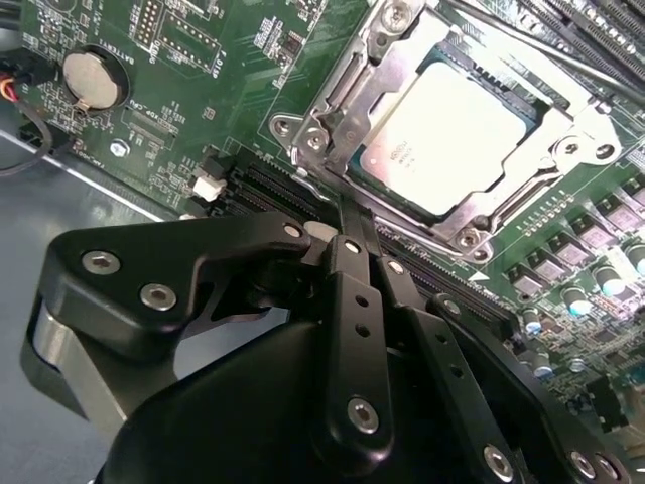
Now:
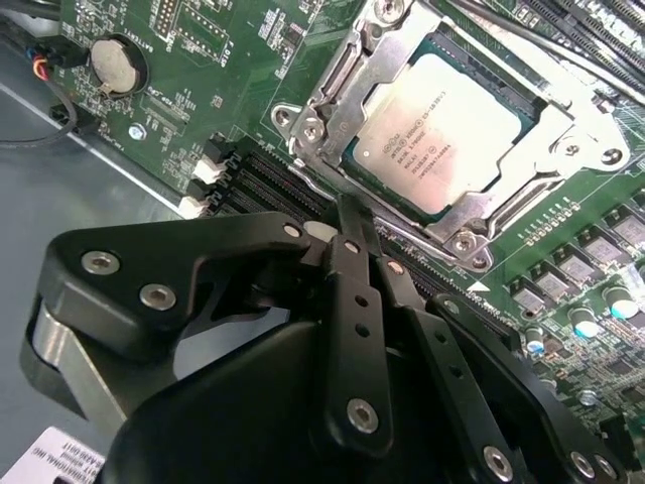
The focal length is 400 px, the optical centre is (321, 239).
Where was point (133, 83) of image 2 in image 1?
[114, 98]
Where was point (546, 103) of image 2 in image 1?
[549, 106]
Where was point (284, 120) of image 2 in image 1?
[283, 129]
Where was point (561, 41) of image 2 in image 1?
[562, 46]
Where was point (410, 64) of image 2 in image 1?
[418, 72]
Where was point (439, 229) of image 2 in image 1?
[445, 228]
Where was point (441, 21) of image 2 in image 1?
[450, 30]
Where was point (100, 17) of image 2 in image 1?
[69, 27]
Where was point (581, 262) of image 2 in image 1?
[576, 249]
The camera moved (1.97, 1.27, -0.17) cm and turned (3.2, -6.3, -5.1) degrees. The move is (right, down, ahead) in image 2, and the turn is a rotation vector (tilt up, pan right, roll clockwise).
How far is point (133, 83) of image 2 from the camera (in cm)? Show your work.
Match in image 1: (114, 98)
Lens distortion: small
With the camera's turn undone = (114, 98) rotated by (-3.2, 6.3, 5.1) degrees = (181, 114)
Shift in x = 181 − 133 = 48 px
Pixels from centre = 181 − 321 = -140 px
Depth = (focal length × move right − pixels from centre × move ahead) / shift = (400 × 1.97 − (-140) × (-0.17)) / 48 = (788 − 23.8) / 48 = 764.2 / 48 = 15.9 cm
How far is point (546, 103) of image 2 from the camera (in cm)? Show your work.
Match in image 1: (549, 106)
Lens distortion: small
With the camera's turn undone = (549, 106) rotated by (-3.2, 6.3, 5.1) degrees = (618, 145)
Shift in x = 618 − 546 = 72 px
Pixels from centre = 618 − 321 = 297 px
Depth = (focal length × move right − pixels from centre × move ahead) / shift = (400 × 1.97 − 297 × (-0.17)) / 72 = (788 − (-50.49)) / 72 = 838.49 / 72 = 11.6 cm
